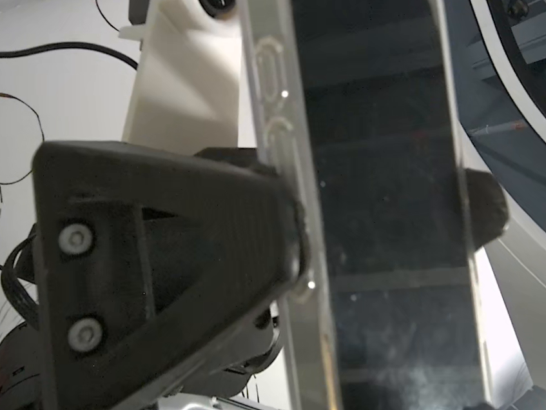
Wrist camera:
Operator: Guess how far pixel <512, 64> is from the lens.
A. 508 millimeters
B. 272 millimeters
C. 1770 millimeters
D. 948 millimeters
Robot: C
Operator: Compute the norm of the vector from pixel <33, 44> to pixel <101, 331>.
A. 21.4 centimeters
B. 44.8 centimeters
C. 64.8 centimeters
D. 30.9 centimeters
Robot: C
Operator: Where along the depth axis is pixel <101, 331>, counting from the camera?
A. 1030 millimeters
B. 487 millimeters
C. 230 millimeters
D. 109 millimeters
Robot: D
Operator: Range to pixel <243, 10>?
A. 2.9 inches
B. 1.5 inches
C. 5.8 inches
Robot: A
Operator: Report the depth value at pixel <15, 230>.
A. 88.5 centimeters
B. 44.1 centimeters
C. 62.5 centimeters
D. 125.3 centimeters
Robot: C
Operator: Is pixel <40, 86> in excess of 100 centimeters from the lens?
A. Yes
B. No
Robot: B
